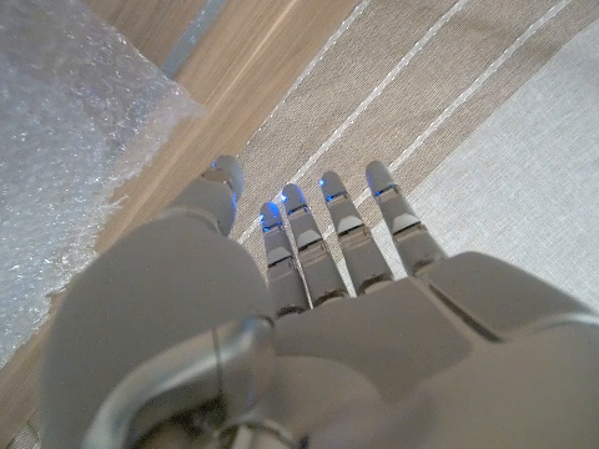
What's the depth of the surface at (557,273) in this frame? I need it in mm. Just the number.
494
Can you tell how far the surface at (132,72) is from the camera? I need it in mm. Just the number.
199
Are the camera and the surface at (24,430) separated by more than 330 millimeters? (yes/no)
yes
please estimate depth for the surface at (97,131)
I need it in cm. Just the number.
21.0
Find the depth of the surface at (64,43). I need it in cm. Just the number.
15.1
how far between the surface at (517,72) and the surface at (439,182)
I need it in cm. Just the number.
19.8
